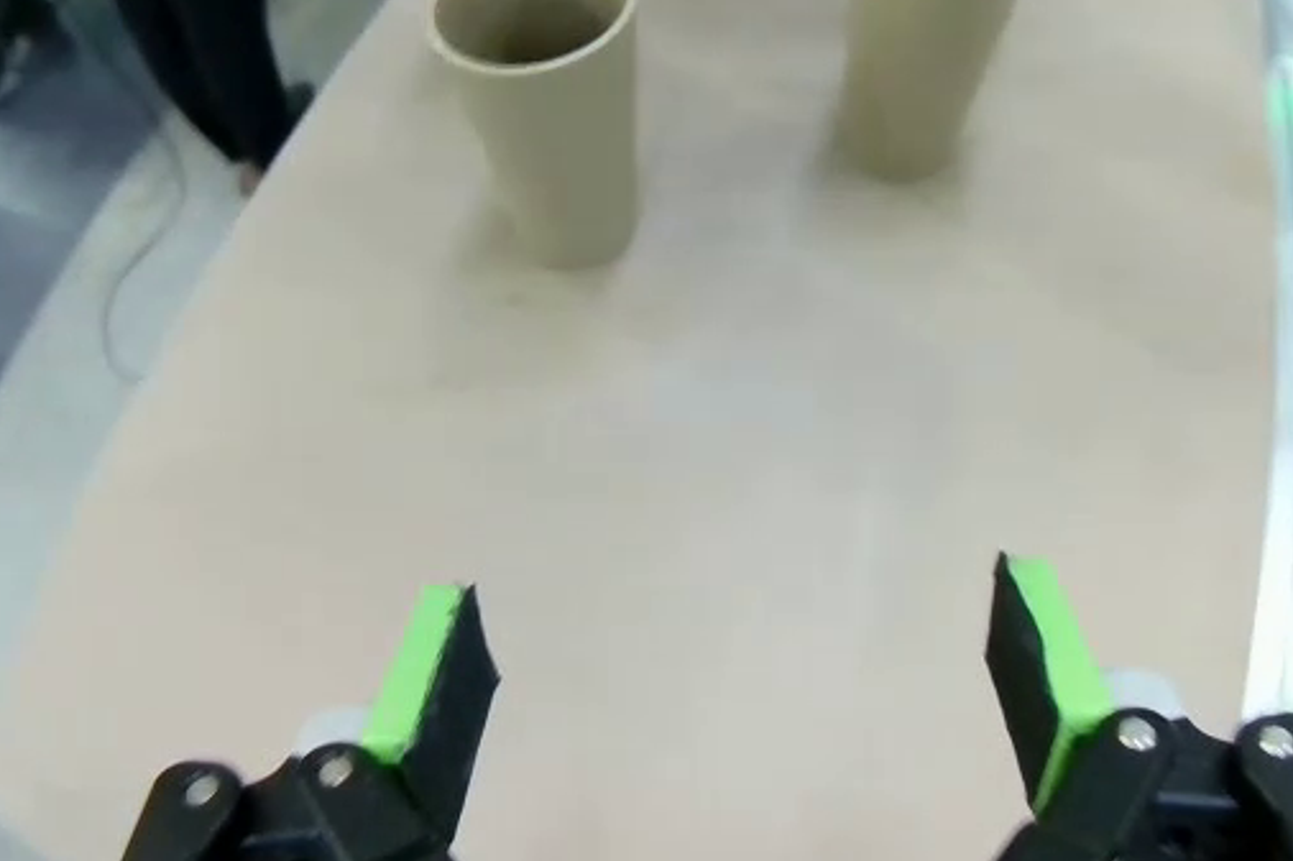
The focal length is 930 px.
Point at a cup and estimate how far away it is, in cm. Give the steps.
Location: (532, 6)
Edges: (461, 99), (635, 97)
Size in pixels = sqrt((635 - 461)^2 + (99 - 97)^2) = 174 px
Real size ≈ 7.5 cm
Distance = focal length * real size / size in pixels = 930 * 7.5 / 174 = 40.1 cm
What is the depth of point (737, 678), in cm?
38.3
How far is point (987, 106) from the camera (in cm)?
52.9
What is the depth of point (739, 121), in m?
0.53
